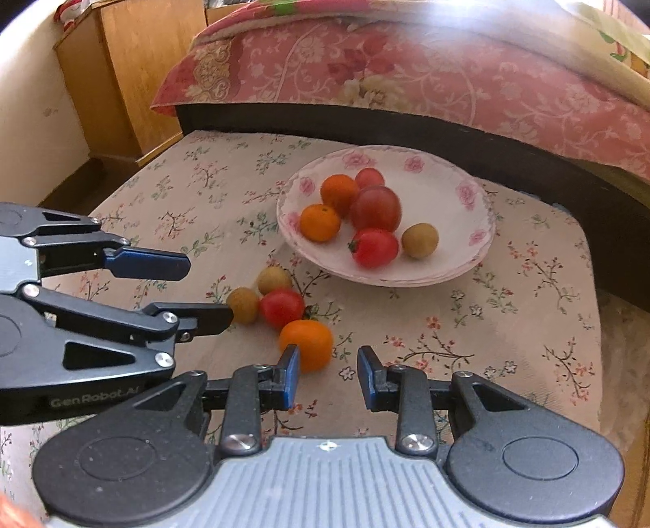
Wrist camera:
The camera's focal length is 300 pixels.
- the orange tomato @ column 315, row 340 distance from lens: 14.6 cm
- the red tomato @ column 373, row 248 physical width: 3.4 cm
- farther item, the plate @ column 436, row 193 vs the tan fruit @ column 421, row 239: the plate
